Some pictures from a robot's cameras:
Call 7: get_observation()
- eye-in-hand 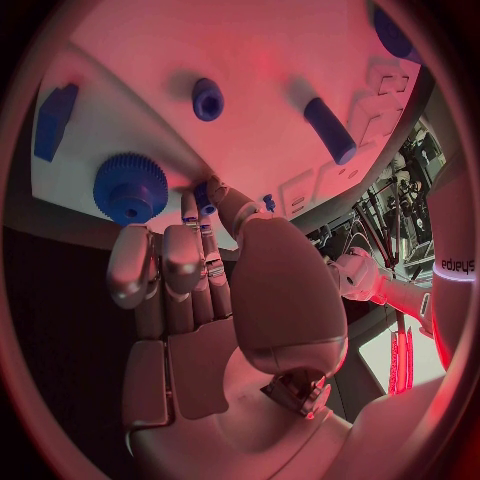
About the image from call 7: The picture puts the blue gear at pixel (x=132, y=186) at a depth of 7.6 centimeters.
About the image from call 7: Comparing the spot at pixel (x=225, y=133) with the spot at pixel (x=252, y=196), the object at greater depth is the spot at pixel (x=252, y=196).
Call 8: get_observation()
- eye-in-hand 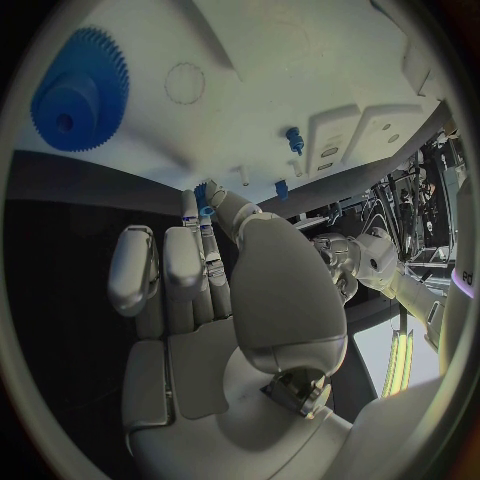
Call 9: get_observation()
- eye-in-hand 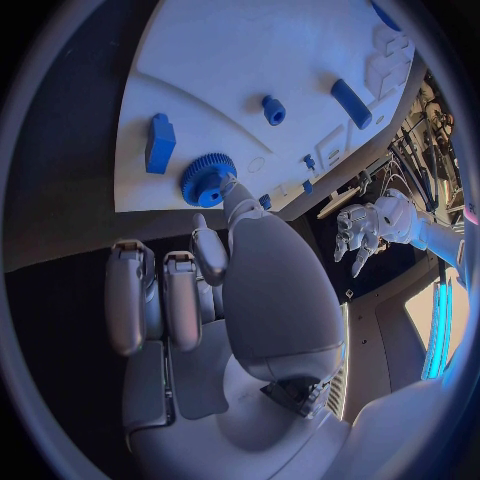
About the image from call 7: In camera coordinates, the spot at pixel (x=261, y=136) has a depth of 8.6 centimeters.
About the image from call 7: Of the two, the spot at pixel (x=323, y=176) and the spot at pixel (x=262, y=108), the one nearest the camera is the spot at pixel (x=262, y=108).
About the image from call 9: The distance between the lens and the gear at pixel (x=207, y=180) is 11.9 centimeters.
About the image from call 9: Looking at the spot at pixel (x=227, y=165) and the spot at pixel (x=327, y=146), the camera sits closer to the spot at pixel (x=227, y=165).
